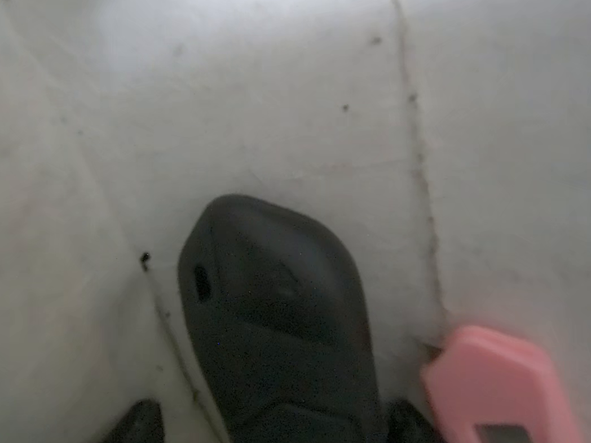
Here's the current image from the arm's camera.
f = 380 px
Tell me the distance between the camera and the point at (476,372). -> 79mm
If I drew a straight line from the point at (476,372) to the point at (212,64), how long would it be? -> 78mm
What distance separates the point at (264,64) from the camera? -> 71mm
